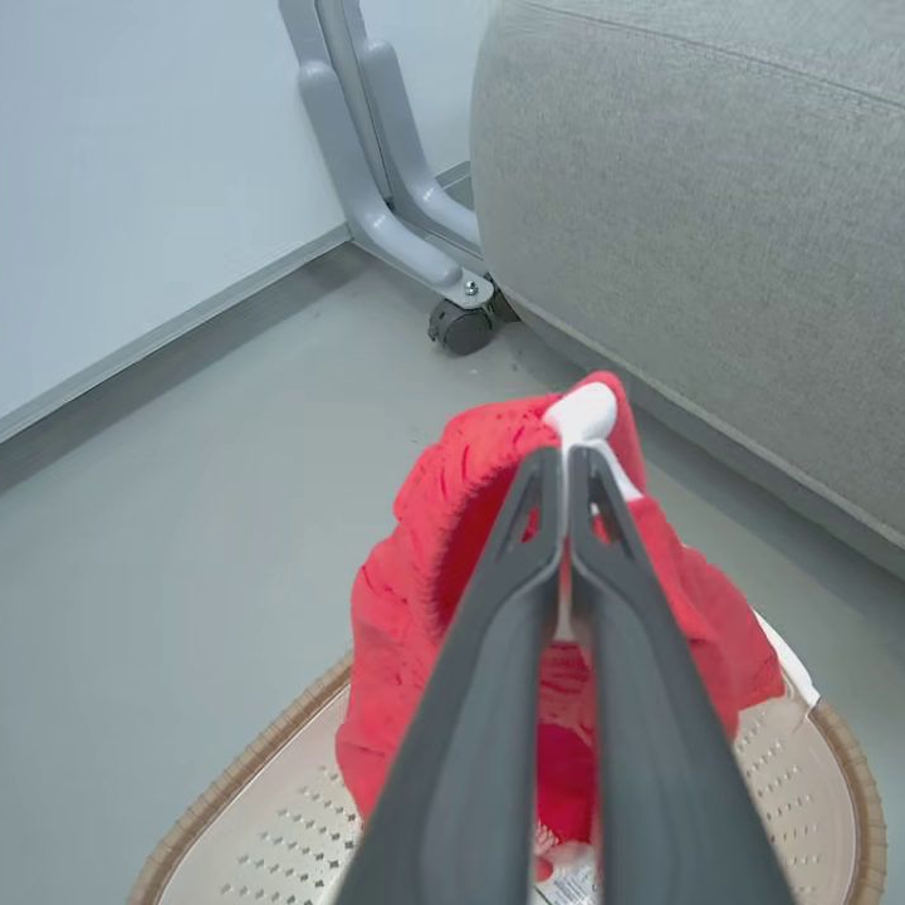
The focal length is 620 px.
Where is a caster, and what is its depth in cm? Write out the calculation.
Pixel: (459, 324)
Edges: (429, 321), (490, 337)
Span in pixels = √((490 − 429)² + (337 − 321)²) = 63 px
True span ≈ 6.3 cm
Depth = focal length × true span ÷ span in pixels = 620 × 6.3 ÷ 63 = 62.0 cm
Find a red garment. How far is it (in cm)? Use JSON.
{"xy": [414, 576], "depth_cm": 12.2}
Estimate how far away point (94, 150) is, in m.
0.470
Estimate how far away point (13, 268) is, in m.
0.469
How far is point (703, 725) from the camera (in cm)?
6.0
